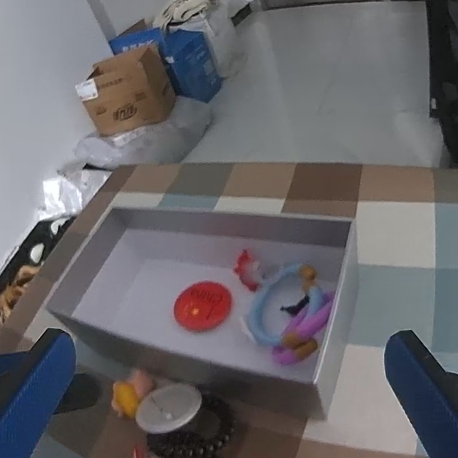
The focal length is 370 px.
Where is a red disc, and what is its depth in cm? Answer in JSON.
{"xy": [204, 308], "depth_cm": 25.5}
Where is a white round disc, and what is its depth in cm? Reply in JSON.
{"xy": [166, 409], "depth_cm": 19.7}
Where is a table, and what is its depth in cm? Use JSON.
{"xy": [451, 289], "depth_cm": 21.0}
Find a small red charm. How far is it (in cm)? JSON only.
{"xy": [245, 270], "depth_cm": 24.9}
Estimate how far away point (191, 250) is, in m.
0.280
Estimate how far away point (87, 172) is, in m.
1.126
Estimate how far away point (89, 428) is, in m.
0.214
